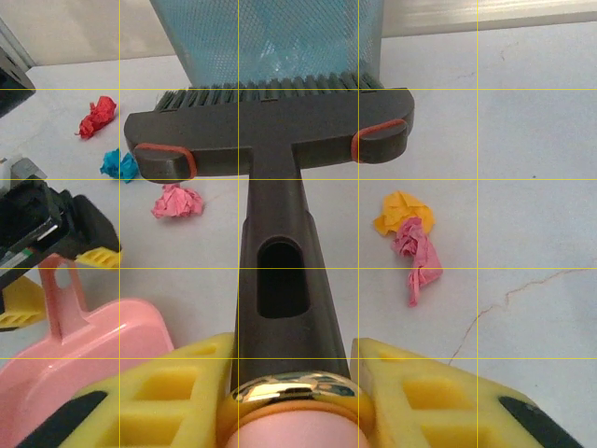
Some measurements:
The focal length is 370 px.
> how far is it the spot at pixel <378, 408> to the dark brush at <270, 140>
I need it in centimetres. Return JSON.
{"answer_cm": 11.3}
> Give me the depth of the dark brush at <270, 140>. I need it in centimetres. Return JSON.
{"answer_cm": 15.0}
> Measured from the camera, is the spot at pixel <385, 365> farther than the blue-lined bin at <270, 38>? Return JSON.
{"answer": false}
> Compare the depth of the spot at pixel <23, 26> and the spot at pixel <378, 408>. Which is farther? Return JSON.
{"answer": "spot at pixel <23, 26>"}
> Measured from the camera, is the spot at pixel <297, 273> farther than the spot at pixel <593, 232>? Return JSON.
{"answer": false}
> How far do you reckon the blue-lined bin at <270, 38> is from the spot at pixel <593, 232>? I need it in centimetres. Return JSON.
{"answer_cm": 30.1}
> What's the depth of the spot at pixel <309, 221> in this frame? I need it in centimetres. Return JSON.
{"answer_cm": 10.7}
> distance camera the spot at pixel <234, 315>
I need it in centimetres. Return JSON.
{"answer_cm": 29.6}
